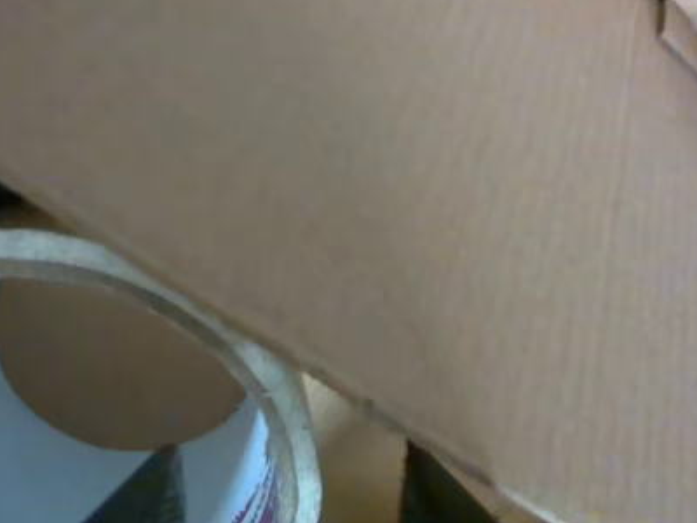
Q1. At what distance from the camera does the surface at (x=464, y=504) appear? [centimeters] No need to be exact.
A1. 7 centimeters

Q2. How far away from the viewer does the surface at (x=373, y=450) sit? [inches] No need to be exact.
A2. 7 inches

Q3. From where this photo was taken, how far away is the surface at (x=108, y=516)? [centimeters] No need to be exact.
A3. 7 centimeters

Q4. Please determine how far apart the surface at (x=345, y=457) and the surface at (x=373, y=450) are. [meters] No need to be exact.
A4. 0.01 meters

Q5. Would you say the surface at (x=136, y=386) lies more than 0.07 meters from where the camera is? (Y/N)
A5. Y

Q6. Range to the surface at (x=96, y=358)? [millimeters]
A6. 156 millimeters

